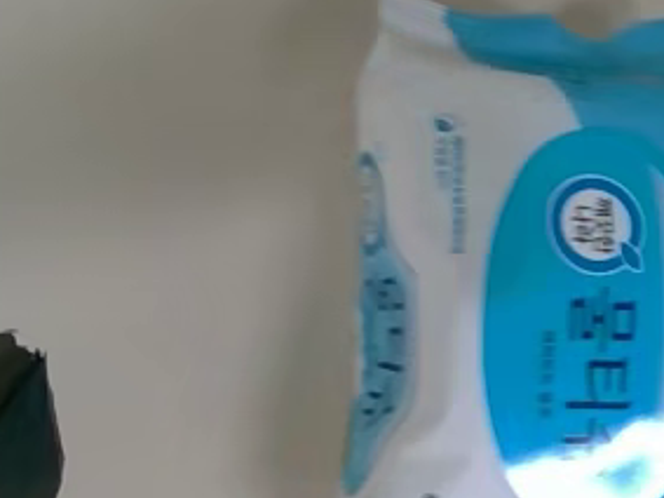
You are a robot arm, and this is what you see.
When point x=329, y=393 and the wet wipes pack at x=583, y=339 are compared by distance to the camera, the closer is the wet wipes pack at x=583, y=339.
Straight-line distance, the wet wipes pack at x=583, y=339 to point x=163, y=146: 10 centimetres.
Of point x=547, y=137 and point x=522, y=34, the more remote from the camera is point x=522, y=34.
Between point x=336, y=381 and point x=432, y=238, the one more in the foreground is point x=432, y=238.
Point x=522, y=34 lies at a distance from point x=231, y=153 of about 7 centimetres.
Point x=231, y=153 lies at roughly 21 centimetres from the camera.
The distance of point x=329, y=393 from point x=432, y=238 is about 6 centimetres.
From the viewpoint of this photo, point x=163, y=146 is 21 centimetres away.
